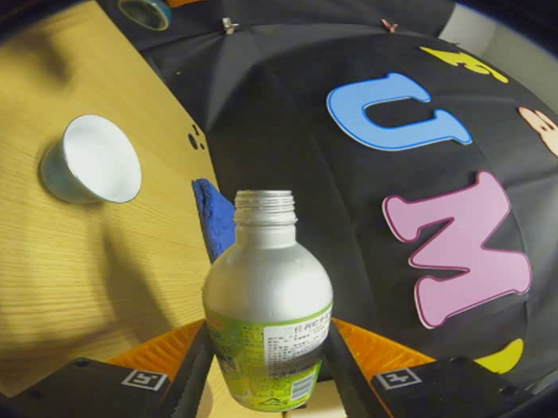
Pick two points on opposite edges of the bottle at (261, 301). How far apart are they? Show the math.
Real span ~ 5.6 cm
Edges: (203, 301), (332, 301)
Span in pixels = 332 - 203 = 129 px
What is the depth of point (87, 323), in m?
0.130
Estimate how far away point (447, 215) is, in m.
0.444
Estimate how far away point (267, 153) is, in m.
0.511
